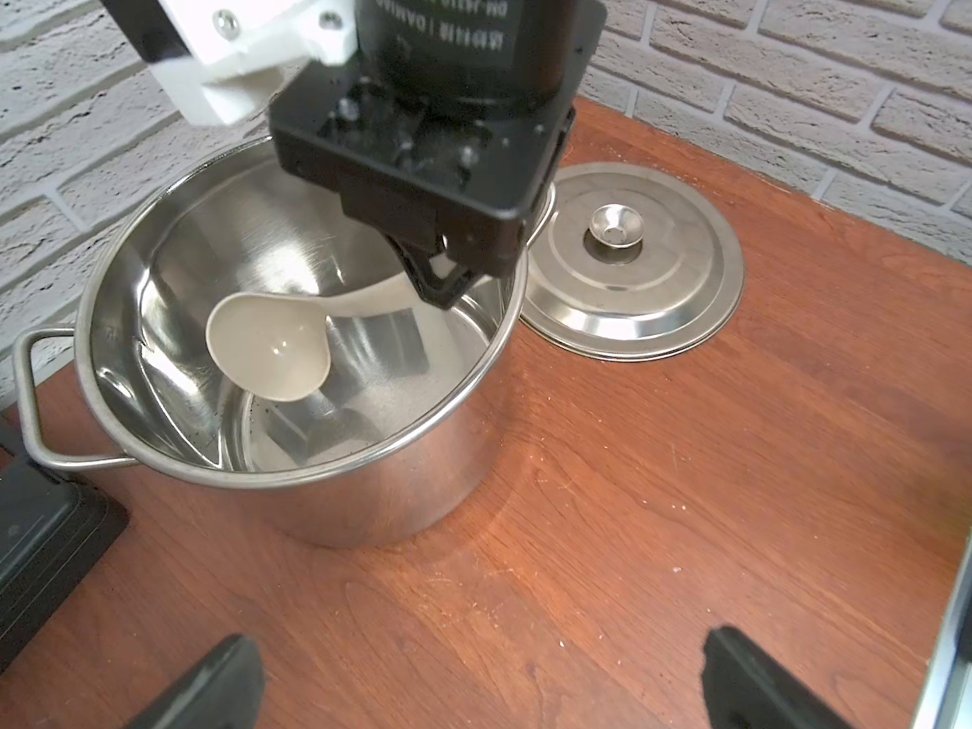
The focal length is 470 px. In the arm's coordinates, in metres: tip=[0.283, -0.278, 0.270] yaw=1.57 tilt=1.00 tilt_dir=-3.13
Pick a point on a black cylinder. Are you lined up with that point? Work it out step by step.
Black cylinder: at (442, 3)
Going straight down, the gripper lands at: (492, 667)
Offset right in the image ≈ -0.008 m
Offset up in the image ≈ 0.118 m
Image right, in the arm's axes = (cos(yaw), sin(yaw)) = (cos(1.57), sin(1.57)) = (0.001, 1.000)
Image up, in the arm's axes = (-sin(yaw), cos(yaw)) = (-1.000, 0.001)
Move = offset right · image right + offset up · image up = -0.008 · (0.001, 1.000) + 0.118 · (-1.000, 0.001) = (-0.118, -0.008) m
Goal = tip + move = (0.283, -0.278) + (-0.118, -0.008) = (0.165, -0.286) m
Length of the move = √((-0.118)² + (-0.008)²) = 0.118 m
Lined up (within 0.02 m)? 0.118 ≥ 0.02, so no
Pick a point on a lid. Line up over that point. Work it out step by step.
Lid: at (636, 260)
Going straight down, the gripper lands at: (492, 667)
Offset right in the image ≈ 0.147 m
Offset up in the image ≈ 0.328 m
Image right, in the arm's axes = (cos(yaw), sin(yaw)) = (cos(1.57), sin(1.57)) = (0.001, 1.000)
Image up, in the arm's axes = (-sin(yaw), cos(yaw)) = (-1.000, 0.001)
Move = offset right · image right + offset up · image up = 0.147 · (0.001, 1.000) + 0.328 · (-1.000, 0.001) = (-0.328, 0.147) m
Goal = tip + move = (0.283, -0.278) + (-0.328, 0.147) = (-0.045, -0.131) m
Length of the move = √((-0.328)² + 0.147²) = 0.359 m
Lined up before moving (within 0.02 m)? 0.359 ≥ 0.02, so no
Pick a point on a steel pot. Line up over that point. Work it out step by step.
Steel pot: at (354, 462)
Going straight down, the gripper lands at: (492, 667)
Offset right in the image ≈ -0.064 m
Offset up in the image ≈ 0.077 m
Image right, in the arm's axes = (cos(yaw), sin(yaw)) = (cos(1.57), sin(1.57)) = (0.001, 1.000)
Image up, in the arm's axes = (-sin(yaw), cos(yaw)) = (-1.000, 0.001)
Move = offset right · image right + offset up · image up = -0.064 · (0.001, 1.000) + 0.077 · (-1.000, 0.001) = (-0.077, -0.064) m
Goal = tip + move = (0.283, -0.278) + (-0.077, -0.064) = (0.206, -0.342) m
Length of the move = √((-0.077)² + (-0.064)²) = 0.100 m
Lined up before moving (within 0.02 m)? 0.100 ≥ 0.02, so no
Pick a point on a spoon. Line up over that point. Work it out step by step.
Spoon: at (267, 338)
Going straight down, the gripper lands at: (492, 667)
Offset right in the image ≈ -0.148 m
Offset up in the image ≈ 0.177 m
Image right, in the arm's axes = (cos(yaw), sin(yaw)) = (cos(1.57), sin(1.57)) = (0.001, 1.000)
Image up, in the arm's axes = (-sin(yaw), cos(yaw)) = (-1.000, 0.001)
Move = offset right · image right + offset up · image up = -0.148 · (0.001, 1.000) + 0.177 · (-1.000, 0.001) = (-0.177, -0.148) m
Goal = tip + move = (0.283, -0.278) + (-0.177, -0.148) = (0.106, -0.426) m
Length of the move = √((-0.177)² + (-0.148)²) = 0.231 m
Lined up before moving (within 0.02 m)? 0.231 ≥ 0.02, so no
